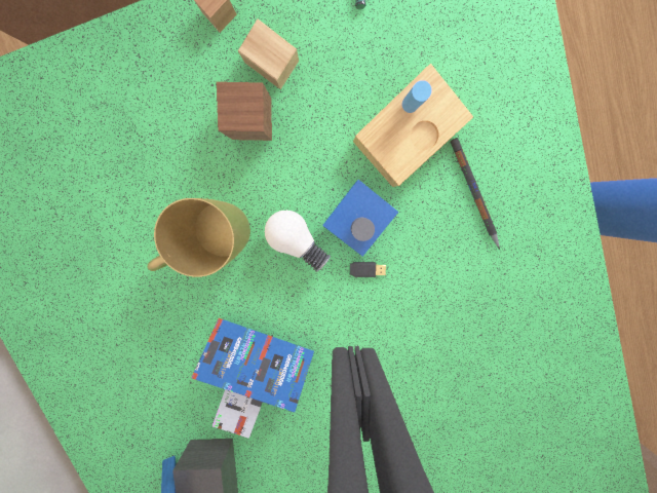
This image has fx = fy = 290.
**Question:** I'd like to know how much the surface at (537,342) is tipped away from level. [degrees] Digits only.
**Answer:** 0

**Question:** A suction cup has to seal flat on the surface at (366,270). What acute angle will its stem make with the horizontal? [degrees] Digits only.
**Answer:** 89

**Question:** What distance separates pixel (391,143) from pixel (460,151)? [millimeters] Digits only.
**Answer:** 85

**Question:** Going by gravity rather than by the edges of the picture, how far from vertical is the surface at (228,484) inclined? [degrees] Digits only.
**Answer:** 0

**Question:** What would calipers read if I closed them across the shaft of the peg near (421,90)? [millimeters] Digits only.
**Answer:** 18

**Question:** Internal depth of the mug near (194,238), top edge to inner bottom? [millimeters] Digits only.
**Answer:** 74

